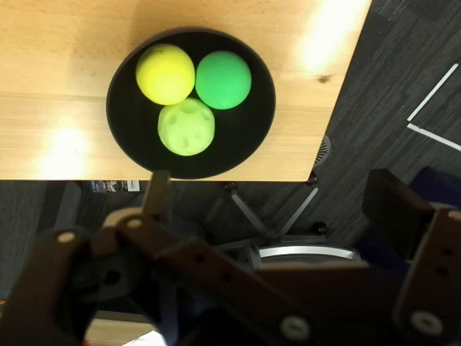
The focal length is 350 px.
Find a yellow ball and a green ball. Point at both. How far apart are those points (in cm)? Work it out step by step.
Yellow ball: at (164, 68), depth ≈ 34.1 cm
Green ball: at (222, 72), depth ≈ 35.2 cm
Gap in the image plane ≈ 5.6 cm
Depth gap = 35.2 - 34.1 = 1.1 cm
Straight-line distance = √(gap in the image plane² + depth gap²) = √(5.6² + 1.1²) = 5.7 cm
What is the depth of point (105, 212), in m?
1.632
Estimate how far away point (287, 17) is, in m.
0.376
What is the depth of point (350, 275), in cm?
9.2
